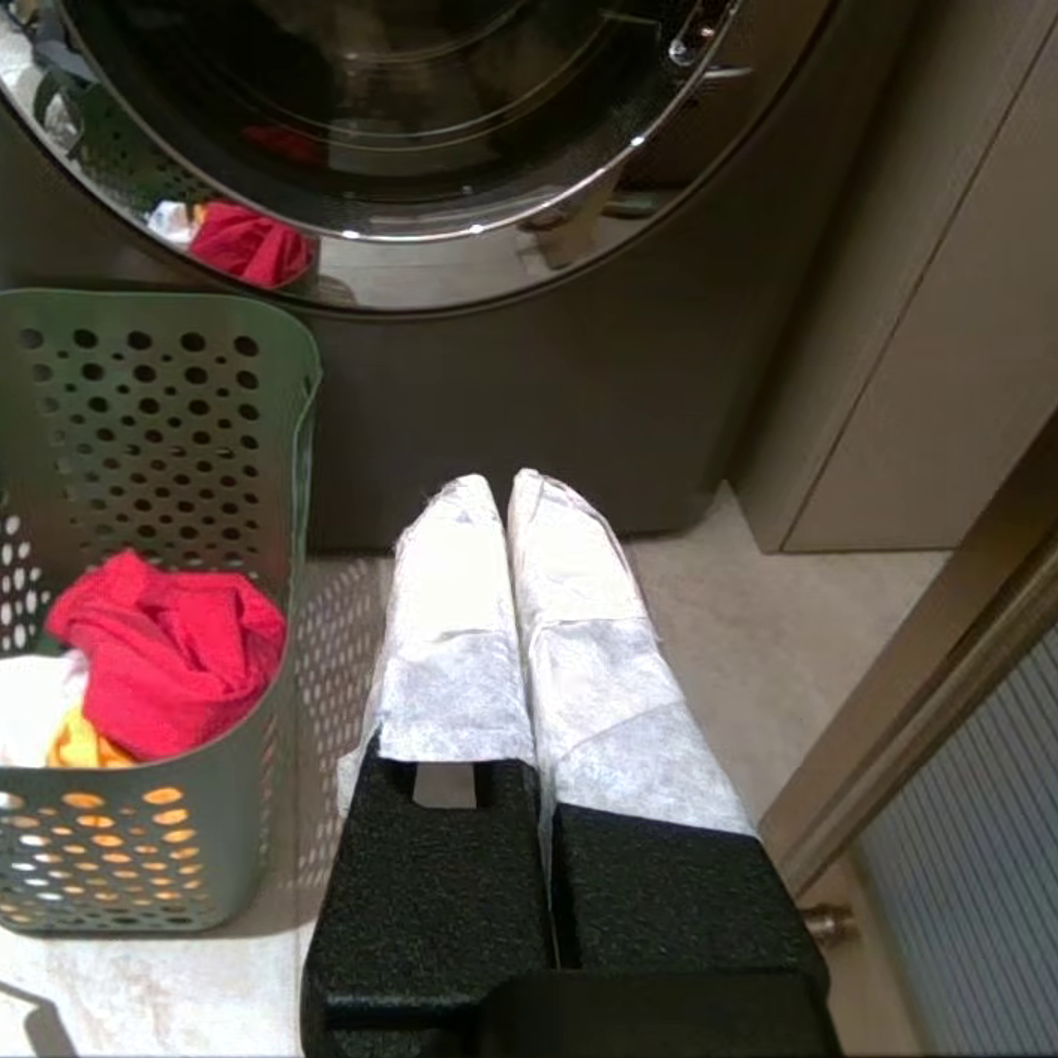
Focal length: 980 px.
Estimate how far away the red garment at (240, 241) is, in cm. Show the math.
Physical span ~ 7.6 cm
Opposite edges: (201, 225), (306, 270)
Span in the image = sqrt((306 - 201)**2 + (270 - 225)**2) = 114 px
Depth = focal length * physical span / span in the image = 980 * 7.6 / 114 = 65.3 cm
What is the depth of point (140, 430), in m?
0.77
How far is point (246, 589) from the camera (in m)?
0.86
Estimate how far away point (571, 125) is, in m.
0.68
